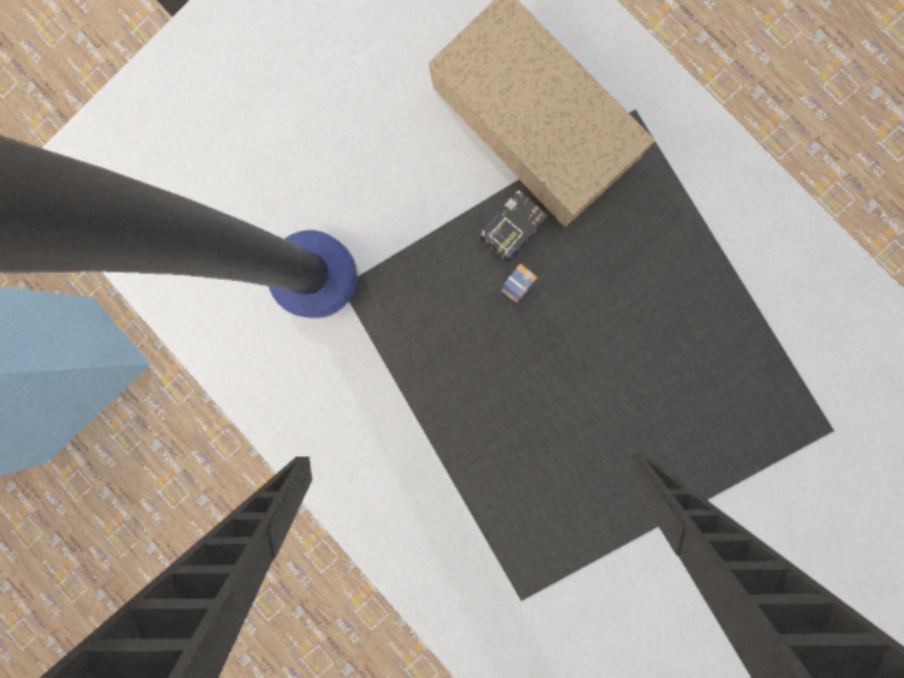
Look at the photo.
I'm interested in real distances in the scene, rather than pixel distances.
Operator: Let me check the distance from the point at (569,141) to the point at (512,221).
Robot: 0.087 meters
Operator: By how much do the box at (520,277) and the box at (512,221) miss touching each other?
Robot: 0.014 meters
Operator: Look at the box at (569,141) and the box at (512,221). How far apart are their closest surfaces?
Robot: 0.010 meters
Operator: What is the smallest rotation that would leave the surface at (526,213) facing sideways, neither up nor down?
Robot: 90 deg
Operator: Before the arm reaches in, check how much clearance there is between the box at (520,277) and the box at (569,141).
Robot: 0.068 meters
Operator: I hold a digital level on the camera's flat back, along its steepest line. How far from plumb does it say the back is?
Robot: 86 deg
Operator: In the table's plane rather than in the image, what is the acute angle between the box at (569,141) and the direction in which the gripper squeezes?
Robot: 48 deg
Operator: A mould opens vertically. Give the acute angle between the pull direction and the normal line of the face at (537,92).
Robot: 0 deg
